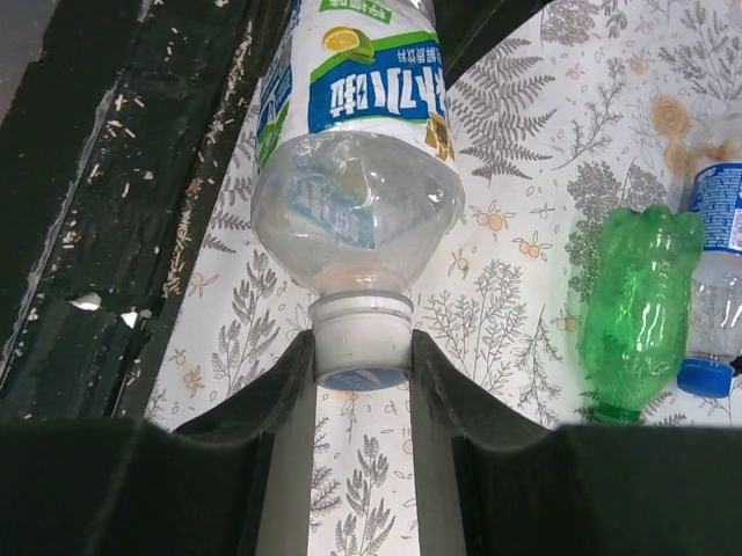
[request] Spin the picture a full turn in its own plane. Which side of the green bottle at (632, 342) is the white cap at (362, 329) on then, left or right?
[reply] Left.
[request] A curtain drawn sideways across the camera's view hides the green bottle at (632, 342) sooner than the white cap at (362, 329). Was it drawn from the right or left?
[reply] Right.
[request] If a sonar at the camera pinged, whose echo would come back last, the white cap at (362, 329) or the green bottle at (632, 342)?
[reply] The green bottle.
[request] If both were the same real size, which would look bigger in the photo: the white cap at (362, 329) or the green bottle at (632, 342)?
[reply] The white cap.
